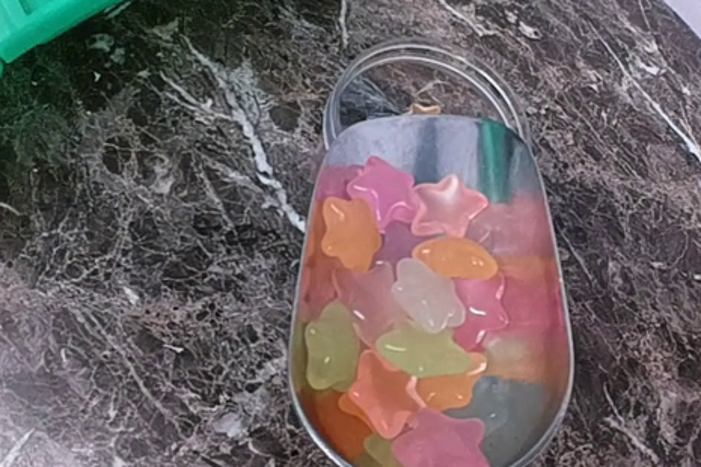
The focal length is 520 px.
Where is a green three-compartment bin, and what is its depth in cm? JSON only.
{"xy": [15, 6], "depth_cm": 11.9}
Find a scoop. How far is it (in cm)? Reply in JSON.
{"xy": [431, 357], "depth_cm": 10.3}
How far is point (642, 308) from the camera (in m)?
0.282
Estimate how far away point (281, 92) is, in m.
0.243
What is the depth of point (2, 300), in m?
0.172
